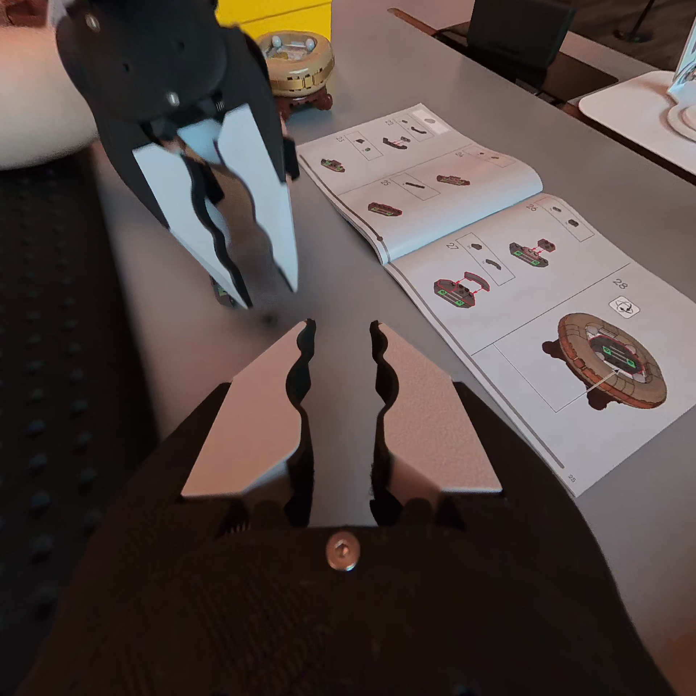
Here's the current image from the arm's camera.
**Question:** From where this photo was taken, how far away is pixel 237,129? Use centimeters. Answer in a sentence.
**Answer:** That's 15.8 centimetres.

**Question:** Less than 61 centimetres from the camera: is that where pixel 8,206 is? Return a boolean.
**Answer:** true

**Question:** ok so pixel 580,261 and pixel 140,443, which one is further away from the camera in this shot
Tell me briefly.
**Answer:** Probably pixel 580,261.

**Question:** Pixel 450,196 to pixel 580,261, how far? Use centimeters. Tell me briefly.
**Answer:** ~12.0 centimetres

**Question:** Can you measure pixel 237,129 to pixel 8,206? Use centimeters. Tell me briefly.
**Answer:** Somewhere around 25.7 centimetres.

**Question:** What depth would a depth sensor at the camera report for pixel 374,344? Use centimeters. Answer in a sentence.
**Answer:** It's roughly 12.8 centimetres from the lens.

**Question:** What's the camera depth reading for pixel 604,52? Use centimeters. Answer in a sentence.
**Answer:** That's 40.4 centimetres.

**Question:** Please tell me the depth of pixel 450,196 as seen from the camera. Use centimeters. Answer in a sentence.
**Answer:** That's 25.9 centimetres.

